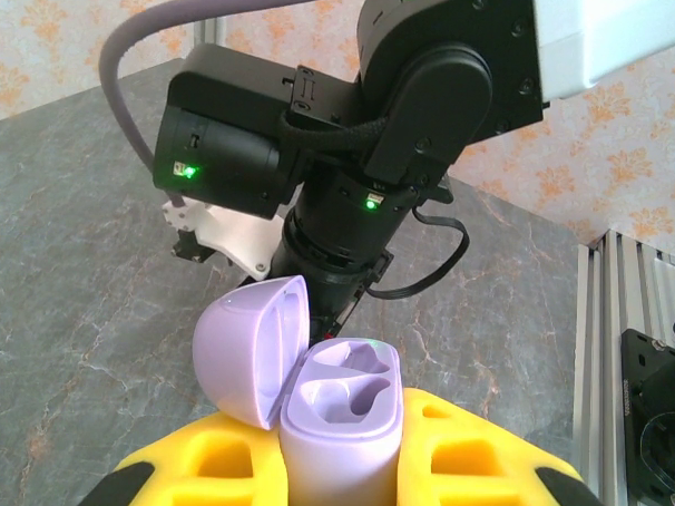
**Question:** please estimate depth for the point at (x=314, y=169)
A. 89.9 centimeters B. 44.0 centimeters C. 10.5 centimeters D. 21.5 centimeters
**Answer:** D.

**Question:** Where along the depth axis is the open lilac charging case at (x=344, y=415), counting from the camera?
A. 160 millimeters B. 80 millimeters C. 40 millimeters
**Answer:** B.

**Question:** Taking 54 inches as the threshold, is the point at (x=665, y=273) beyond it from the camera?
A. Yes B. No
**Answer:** B.

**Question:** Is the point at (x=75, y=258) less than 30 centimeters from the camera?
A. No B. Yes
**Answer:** A.

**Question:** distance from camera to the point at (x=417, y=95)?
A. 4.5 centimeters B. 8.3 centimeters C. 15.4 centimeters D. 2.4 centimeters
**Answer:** C.

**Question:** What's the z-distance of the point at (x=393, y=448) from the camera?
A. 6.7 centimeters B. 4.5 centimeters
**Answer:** A.

